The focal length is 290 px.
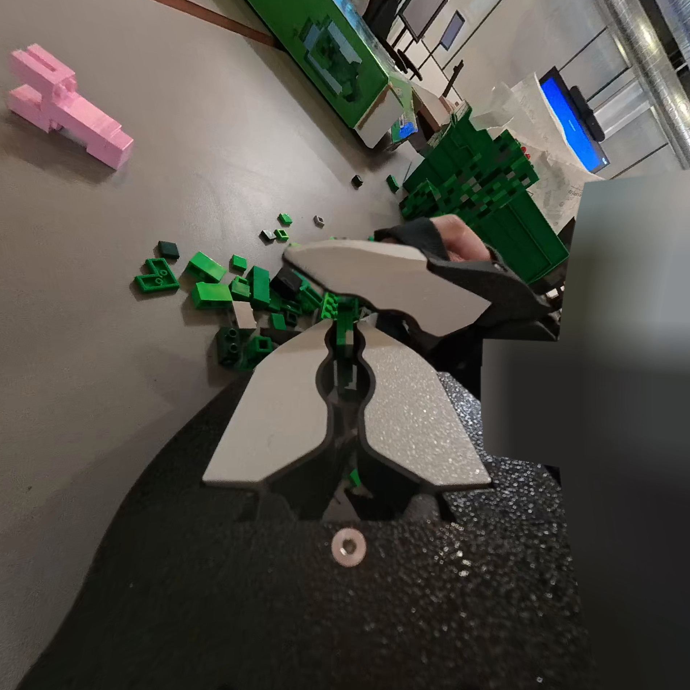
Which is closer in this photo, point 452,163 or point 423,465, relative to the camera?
point 423,465

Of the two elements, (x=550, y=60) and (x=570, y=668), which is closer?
(x=570, y=668)

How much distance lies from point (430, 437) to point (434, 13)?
3.088 metres

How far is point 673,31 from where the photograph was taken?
3378 millimetres

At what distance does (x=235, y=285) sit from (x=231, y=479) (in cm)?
11.4

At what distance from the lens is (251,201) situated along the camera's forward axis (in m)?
0.206

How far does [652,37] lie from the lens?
4140 mm

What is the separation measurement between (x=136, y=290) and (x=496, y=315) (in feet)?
0.533

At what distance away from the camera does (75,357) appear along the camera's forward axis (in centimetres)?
10.4

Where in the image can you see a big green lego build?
(483, 196)

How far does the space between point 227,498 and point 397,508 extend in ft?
0.134

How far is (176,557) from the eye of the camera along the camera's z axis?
4.8 centimetres

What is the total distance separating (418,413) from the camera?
0.080 metres

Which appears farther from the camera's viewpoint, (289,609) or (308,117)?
(308,117)

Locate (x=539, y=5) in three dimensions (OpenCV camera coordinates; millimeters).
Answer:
(3130, -5436, 4668)

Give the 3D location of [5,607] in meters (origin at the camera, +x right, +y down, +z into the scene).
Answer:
(-0.084, 0.065, 0.073)

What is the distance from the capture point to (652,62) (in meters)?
4.257

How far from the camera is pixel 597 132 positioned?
440.4 cm
